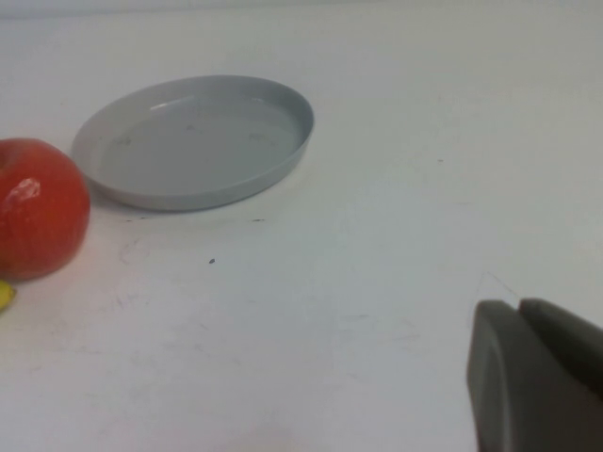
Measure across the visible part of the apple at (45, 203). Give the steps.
Actual span ≈ 7.8 cm
Endpoints: (45, 143), (45, 275)
Span in pixels = 275 − 143 = 132 px
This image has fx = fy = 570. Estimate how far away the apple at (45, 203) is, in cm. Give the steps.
Distance = focal length × actual span ÷ span in pixels = 570 × 7.8 ÷ 132 = 33.7 cm
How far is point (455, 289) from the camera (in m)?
0.315
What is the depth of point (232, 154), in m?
0.435
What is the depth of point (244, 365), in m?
0.281
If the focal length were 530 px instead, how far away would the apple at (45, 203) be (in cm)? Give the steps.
Distance = focal length × actual span ÷ span in pixels = 530 × 7.8 ÷ 132 = 31.3 cm
